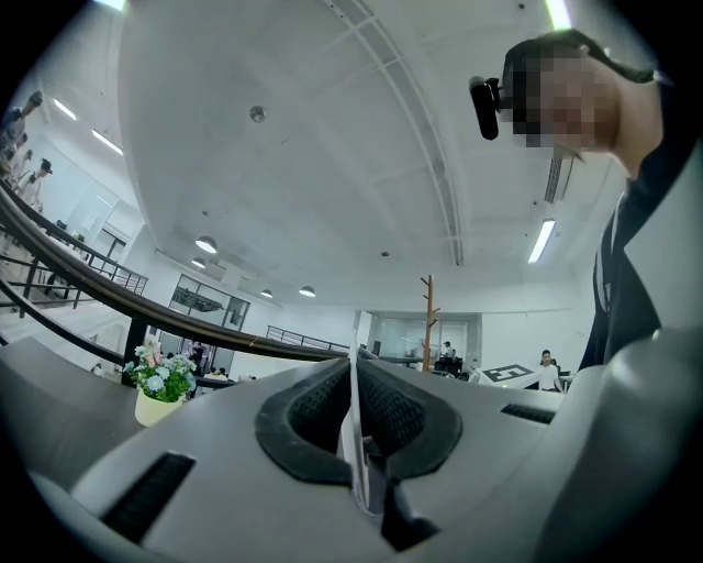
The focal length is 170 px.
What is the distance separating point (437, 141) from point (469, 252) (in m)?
2.729

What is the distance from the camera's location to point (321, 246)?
4881mm

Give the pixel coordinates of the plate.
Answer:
(353, 414)

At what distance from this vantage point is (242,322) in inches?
237.38

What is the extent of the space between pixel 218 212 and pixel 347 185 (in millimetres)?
3733

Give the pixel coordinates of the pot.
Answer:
(160,393)

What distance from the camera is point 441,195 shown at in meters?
2.292

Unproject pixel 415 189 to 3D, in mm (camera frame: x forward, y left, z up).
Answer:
(2585, -1114, 1535)

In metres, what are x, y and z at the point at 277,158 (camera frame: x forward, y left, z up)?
(2.416, 1.305, 2.099)

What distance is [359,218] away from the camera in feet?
11.557

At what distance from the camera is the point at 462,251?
3390 millimetres

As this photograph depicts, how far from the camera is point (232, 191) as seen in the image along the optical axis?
10.185 ft

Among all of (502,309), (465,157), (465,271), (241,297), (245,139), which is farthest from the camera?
(241,297)

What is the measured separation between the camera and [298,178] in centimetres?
280.0

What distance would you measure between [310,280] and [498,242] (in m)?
6.161

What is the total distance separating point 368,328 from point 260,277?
4.969 metres

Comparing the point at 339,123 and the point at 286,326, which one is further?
the point at 286,326

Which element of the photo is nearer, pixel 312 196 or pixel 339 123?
pixel 339 123

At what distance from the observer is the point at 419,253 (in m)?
4.205
